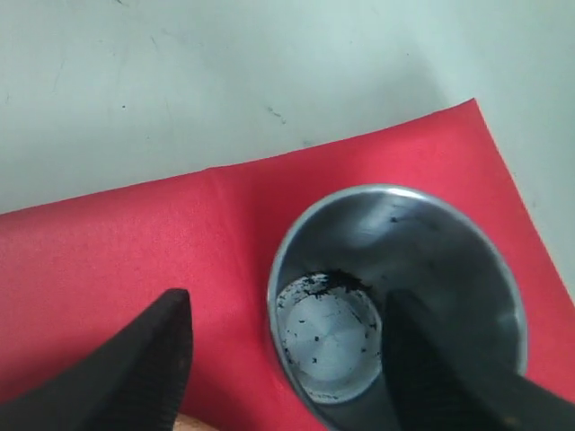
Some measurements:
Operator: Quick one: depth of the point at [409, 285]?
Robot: 177 millimetres
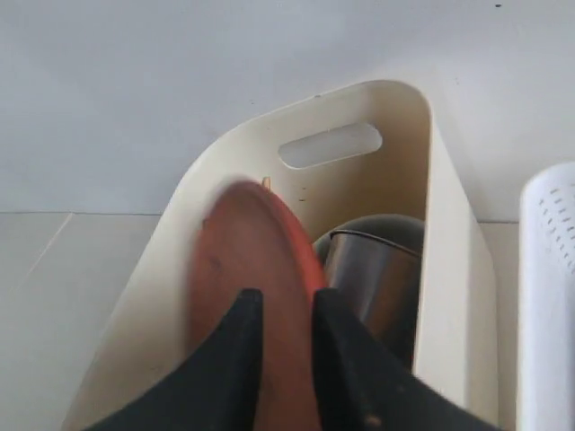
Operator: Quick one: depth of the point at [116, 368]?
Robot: 238 millimetres
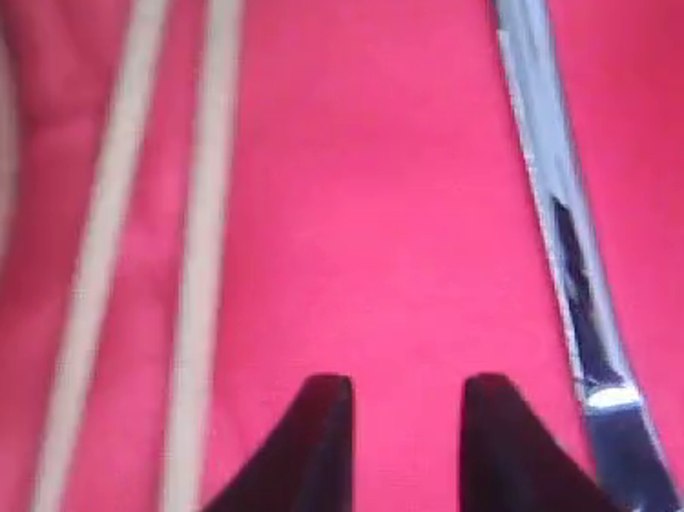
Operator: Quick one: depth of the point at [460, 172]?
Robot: 176 millimetres
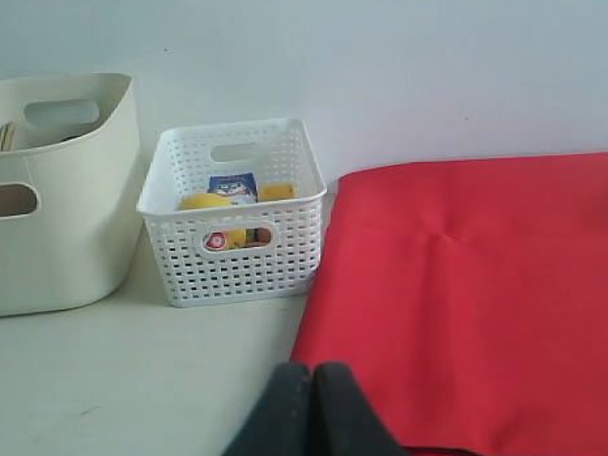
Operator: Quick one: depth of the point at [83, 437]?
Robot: 392 millimetres
